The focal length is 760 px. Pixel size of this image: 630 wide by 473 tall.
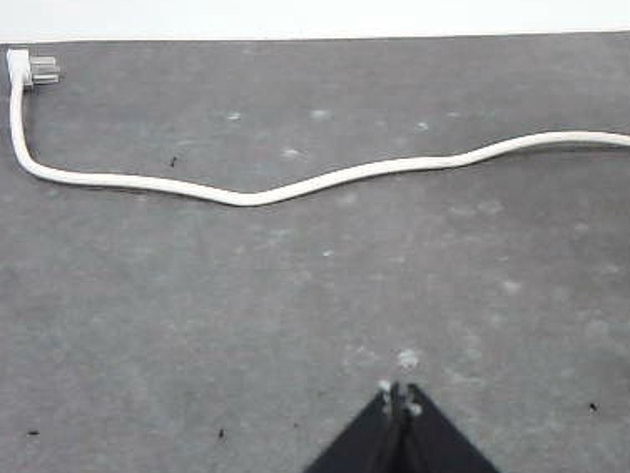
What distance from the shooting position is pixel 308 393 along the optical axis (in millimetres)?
310

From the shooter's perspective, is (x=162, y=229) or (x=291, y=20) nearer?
(x=162, y=229)

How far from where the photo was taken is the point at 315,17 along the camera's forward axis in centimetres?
74.5

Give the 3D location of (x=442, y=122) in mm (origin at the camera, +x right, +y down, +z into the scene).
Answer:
(92, -83, 547)

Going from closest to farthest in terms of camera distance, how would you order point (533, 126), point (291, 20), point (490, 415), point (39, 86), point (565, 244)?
point (490, 415) < point (565, 244) < point (533, 126) < point (39, 86) < point (291, 20)

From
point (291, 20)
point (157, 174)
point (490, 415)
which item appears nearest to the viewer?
point (490, 415)

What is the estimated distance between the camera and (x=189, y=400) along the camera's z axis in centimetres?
31.3

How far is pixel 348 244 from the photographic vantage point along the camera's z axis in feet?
1.34

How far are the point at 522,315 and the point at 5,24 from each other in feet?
2.01

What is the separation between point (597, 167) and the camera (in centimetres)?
46.8

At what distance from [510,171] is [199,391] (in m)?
0.25

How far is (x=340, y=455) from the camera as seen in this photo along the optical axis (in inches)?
4.01

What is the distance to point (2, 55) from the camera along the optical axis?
729 millimetres

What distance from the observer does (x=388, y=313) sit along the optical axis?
1.155ft

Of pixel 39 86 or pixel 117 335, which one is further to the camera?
pixel 39 86

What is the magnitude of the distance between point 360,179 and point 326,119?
4.14 inches

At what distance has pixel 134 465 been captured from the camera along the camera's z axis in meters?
0.28

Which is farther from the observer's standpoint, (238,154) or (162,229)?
(238,154)

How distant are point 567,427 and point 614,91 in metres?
0.39

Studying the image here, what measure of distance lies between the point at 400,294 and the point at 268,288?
0.214ft

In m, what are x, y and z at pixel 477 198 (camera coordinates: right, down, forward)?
(0.096, -0.023, 0.445)

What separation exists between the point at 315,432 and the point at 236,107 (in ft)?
1.16

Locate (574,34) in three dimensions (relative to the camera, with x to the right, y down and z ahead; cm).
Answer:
(25.1, -19.7, 72.2)
